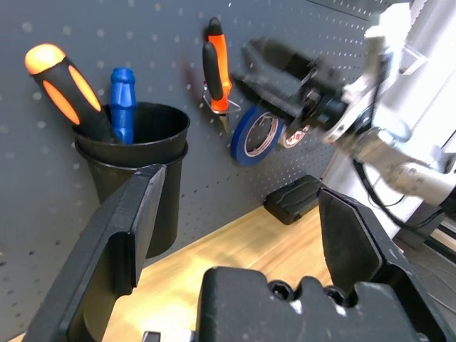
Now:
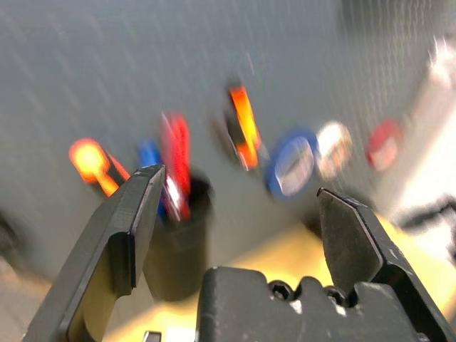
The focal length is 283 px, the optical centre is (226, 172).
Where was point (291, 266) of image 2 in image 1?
[252, 243]
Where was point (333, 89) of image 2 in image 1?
hidden
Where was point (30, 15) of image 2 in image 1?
out of view
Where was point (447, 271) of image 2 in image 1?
hidden
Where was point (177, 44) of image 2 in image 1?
out of view
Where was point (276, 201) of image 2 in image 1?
[241, 170]
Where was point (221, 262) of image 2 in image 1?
[182, 232]
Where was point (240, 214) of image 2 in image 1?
[205, 178]
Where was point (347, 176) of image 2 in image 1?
[307, 154]
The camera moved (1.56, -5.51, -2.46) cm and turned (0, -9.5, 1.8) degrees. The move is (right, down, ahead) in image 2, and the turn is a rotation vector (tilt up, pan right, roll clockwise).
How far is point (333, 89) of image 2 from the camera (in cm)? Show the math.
Same point in image 1: hidden, so can't triangulate
Estimated depth ~ 41.1 cm
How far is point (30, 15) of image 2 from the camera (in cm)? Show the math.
Same point in image 1: out of view, so can't triangulate
Estimated depth ~ 17.8 cm
